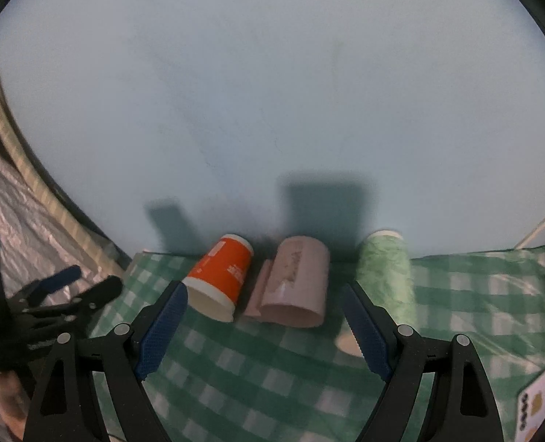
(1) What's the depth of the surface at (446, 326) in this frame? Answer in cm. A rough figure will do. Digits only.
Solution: 18
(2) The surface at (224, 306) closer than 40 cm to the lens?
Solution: Yes
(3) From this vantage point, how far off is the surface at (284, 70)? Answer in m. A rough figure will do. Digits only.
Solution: 0.15
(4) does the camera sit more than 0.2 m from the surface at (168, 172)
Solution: Yes
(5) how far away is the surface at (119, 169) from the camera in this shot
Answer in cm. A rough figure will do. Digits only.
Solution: 30
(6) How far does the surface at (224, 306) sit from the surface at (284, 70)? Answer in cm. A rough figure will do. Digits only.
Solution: 25
